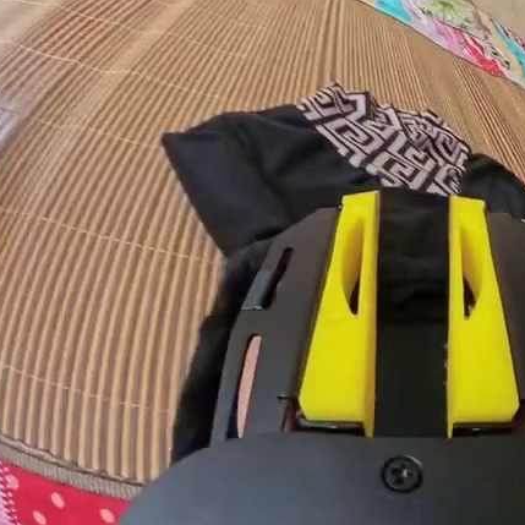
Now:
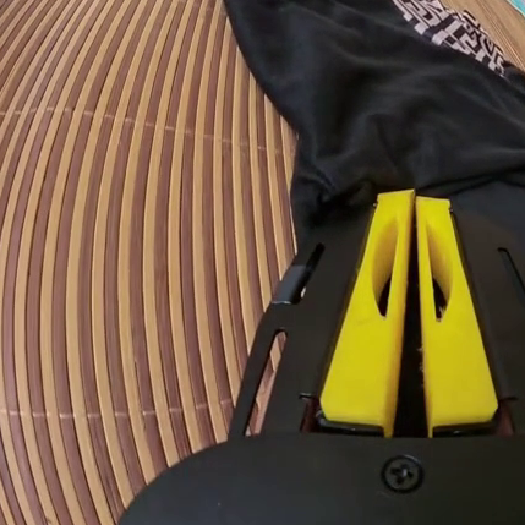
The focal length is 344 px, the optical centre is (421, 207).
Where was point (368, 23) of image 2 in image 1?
[261, 159]
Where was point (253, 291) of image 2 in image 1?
[91, 378]
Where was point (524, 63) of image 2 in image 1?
[514, 157]
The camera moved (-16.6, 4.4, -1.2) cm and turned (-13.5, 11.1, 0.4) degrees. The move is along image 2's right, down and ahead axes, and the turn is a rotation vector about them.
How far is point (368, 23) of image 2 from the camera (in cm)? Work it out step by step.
Match in image 1: (261, 159)
Lens distortion: too large to triangulate
Depth by eye ~ 26.9 cm
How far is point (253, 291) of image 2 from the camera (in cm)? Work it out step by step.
Match in image 1: (91, 378)
Lens distortion: too large to triangulate
Depth by eye ~ 13.2 cm
